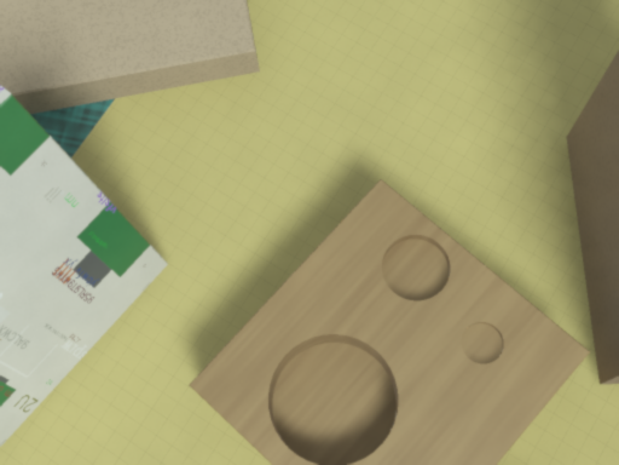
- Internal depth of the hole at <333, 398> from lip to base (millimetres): 20
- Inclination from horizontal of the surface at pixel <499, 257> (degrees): 0
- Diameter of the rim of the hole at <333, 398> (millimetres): 51
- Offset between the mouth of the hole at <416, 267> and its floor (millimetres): 7
